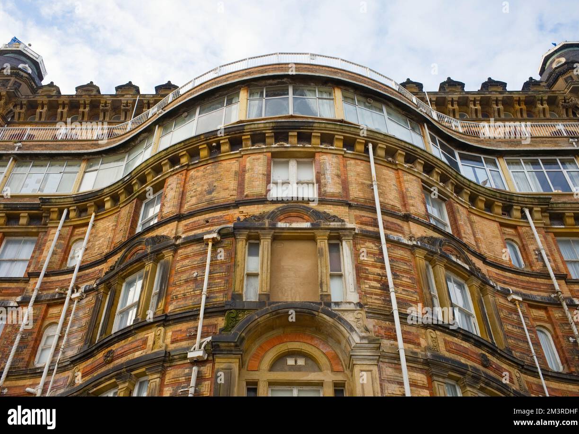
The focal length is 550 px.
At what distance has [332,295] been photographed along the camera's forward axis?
14947mm

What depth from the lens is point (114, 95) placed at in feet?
95.6

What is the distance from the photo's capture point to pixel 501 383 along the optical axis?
15.0 meters

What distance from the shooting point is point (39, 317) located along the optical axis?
1870 centimetres

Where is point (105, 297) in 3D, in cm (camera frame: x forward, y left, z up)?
(1776, 590, -258)

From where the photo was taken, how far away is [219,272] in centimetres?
1540

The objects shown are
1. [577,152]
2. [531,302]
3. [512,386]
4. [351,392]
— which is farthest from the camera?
[577,152]

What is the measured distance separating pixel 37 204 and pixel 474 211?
17233mm

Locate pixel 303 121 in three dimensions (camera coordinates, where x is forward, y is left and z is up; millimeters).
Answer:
(18876, -472, 3269)

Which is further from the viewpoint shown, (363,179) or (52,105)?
(52,105)

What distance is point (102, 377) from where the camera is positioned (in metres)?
14.7

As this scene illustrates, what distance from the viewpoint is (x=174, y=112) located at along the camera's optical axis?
2179cm

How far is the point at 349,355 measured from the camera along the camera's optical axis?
13.4 meters

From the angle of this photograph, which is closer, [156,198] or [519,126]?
[156,198]

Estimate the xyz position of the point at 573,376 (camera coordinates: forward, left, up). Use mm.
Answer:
(17111, -8788, -4952)

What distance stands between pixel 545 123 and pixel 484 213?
28.0ft

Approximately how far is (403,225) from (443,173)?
4.17 m

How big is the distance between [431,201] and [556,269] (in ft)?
17.9

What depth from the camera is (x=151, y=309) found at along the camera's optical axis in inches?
609

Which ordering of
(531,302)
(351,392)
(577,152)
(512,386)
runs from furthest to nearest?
(577,152) → (531,302) → (512,386) → (351,392)

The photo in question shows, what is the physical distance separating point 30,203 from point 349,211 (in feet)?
43.6

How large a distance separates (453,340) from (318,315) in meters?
3.91
